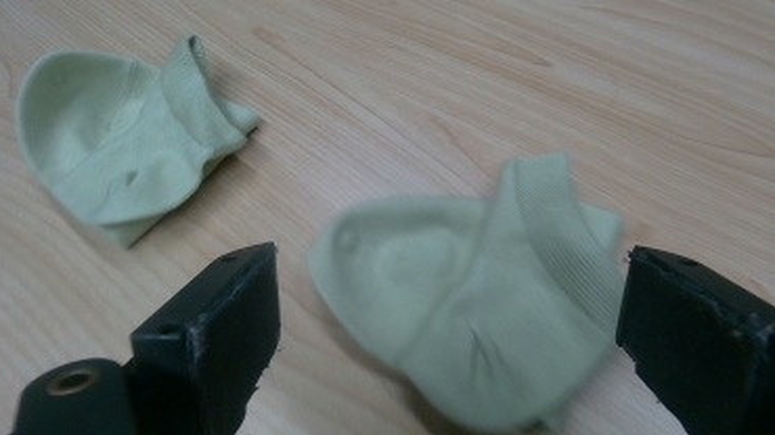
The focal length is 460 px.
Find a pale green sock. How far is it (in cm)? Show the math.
Position in the image: (128, 128)
Edge pixels: (45, 183), (204, 57)
Size in pixels = sqrt((204 - 45)^2 + (183 - 57)^2) = 203 px
Real size ≈ 8.5 cm
Distance from the camera = focal length * real size / size in pixels = 460 * 8.5 / 203 = 19.3 cm
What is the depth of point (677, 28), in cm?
21.9
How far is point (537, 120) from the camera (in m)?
0.197
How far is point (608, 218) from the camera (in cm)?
16.7
